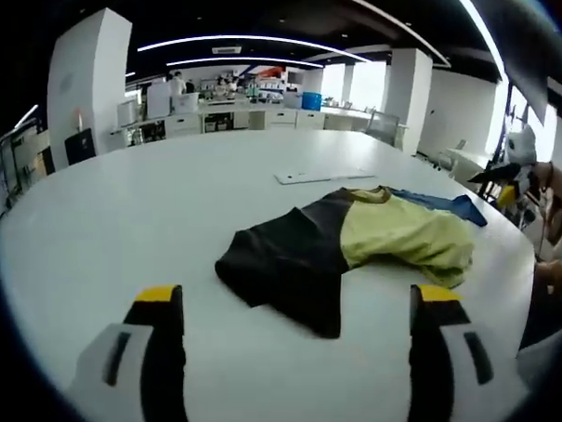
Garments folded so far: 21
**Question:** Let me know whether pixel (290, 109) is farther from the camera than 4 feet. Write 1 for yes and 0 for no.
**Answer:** 1

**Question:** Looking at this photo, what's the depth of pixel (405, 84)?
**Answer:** 9.8 feet

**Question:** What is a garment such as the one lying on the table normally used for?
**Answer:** It is normally worn on the body as clothing.

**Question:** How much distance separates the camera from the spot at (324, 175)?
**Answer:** 1.6 feet

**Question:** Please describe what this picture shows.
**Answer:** The picture shows a crumpled multicoloured garment lying on a white table between two gripper fingers, with a bright workspace in the background.

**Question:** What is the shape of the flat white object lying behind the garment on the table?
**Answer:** It is a long, narrow rectangle.

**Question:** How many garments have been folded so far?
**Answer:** 21 garments

